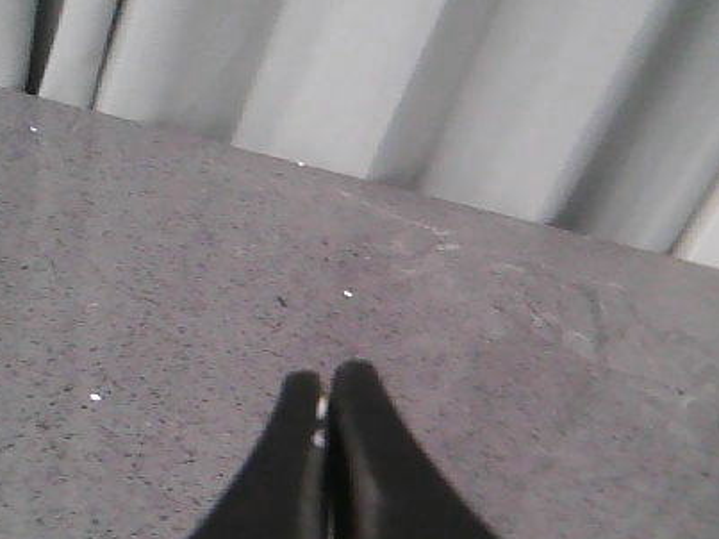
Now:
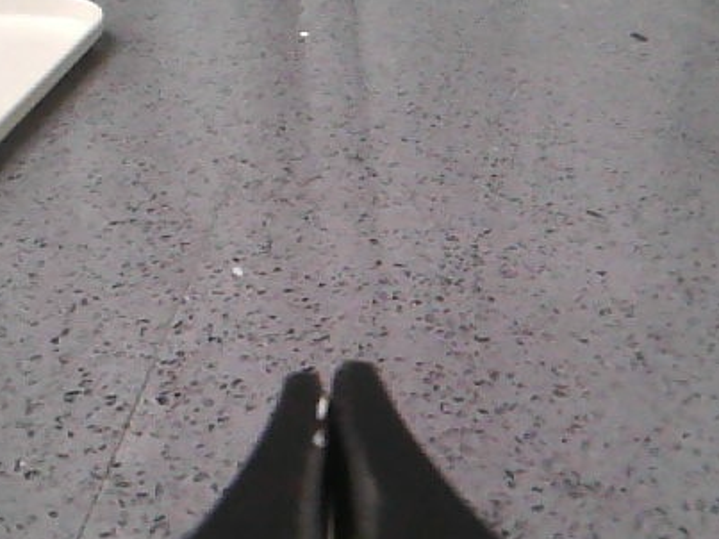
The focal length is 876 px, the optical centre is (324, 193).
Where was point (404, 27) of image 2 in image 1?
[113, 260]
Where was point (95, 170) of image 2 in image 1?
out of view
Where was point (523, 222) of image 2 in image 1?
[148, 509]
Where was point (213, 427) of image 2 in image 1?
out of view
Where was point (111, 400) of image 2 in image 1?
out of view
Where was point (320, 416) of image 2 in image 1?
on the gripper
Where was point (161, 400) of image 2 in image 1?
out of view
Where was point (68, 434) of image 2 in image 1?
out of view
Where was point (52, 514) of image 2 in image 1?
out of view
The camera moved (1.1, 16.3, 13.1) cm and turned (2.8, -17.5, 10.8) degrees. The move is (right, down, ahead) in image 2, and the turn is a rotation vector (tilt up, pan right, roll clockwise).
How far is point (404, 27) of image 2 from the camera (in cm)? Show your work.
Same point in image 1: (113, 260)
Lens distortion: small
Without the rotation = (113, 260) rotated by (-2.8, 17.5, -10.8) degrees = (403, 314)
Shift in y = 314 - 27 = 287 px
Pixels from centre = 314 - 193 = 121 px
Depth = (focal length × move down - pixels from centre × move ahead) / shift = (876 × 16.3 - 121 × 13.1) / 287 = (14278.8 - 1585.1) / 287 = 12693.7 / 287 = 44.2 cm
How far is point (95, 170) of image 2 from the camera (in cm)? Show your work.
Same point in image 1: out of view, so can't triangulate
Depth ≈ 31.3 cm
